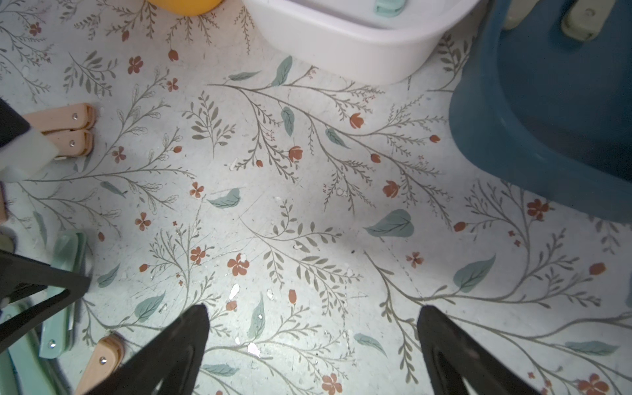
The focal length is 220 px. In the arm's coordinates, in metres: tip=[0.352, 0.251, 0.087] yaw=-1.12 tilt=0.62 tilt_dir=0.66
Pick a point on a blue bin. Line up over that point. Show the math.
Blue bin: pixel (540, 104)
Where the gripper would land: (328, 281)
Offset right in the image ≈ 0.149 m
Offset up in the image ≈ 0.118 m
Image right, in the arm's axes = (cos(yaw), sin(yaw)) = (cos(-1.12), sin(-1.12)) = (0.436, -0.900)
Image up, in the arm's axes = (-sin(yaw), cos(yaw)) = (0.900, 0.436)
Move = offset right × image right + offset up × image up = 0.149 × (0.436, -0.900) + 0.118 × (0.900, 0.436) = (0.171, -0.083) m
Target = tip + move = (0.352, 0.251) + (0.171, -0.083) = (0.523, 0.168) m
Distance to move = √(0.171² + (-0.083)²) = 0.190 m
Lined up to begin with (within 0.02 m)? 0.190 ≥ 0.02, so no
